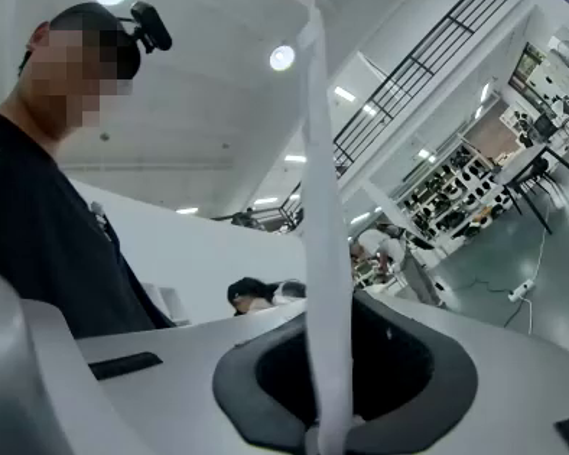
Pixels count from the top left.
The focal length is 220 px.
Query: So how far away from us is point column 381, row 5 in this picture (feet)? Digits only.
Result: 9.9
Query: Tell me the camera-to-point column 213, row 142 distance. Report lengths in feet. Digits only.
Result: 19.6
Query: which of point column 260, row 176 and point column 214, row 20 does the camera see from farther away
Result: point column 260, row 176
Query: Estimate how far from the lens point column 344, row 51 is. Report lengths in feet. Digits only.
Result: 13.0
